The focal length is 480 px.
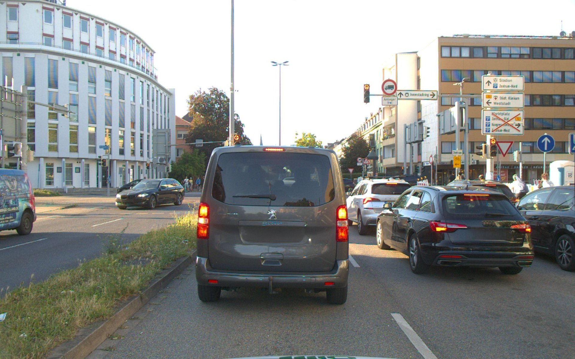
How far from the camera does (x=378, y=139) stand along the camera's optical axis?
252 ft

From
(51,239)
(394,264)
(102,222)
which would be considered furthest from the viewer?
(102,222)

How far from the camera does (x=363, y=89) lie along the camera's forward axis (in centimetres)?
2216

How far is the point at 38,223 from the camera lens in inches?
566

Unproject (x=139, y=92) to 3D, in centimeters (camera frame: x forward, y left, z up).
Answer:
(6909, 2181, 1139)

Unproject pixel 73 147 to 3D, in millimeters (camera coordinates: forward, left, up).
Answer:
(63478, 28657, 3621)

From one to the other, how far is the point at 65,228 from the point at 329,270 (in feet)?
41.5

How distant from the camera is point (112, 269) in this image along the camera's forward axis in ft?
22.8

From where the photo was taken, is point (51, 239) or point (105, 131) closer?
point (51, 239)

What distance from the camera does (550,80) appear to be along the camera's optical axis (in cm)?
6078

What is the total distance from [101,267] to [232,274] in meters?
2.68

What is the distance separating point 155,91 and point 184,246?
7086 cm

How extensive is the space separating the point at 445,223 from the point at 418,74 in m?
62.8

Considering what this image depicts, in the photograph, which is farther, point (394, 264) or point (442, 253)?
point (394, 264)

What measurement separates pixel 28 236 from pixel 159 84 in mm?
65957

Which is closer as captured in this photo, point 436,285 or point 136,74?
point 436,285

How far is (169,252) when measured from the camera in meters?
7.94

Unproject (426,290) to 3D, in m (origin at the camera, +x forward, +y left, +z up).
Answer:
(6.96, -1.93, -1.56)

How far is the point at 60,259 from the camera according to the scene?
9.15 m

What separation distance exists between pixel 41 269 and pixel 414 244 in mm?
6383

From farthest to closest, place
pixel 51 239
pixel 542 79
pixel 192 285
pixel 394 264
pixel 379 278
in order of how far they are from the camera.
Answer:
pixel 542 79 → pixel 51 239 → pixel 394 264 → pixel 379 278 → pixel 192 285

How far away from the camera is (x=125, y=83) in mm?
65951

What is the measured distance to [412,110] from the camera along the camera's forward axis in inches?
2645
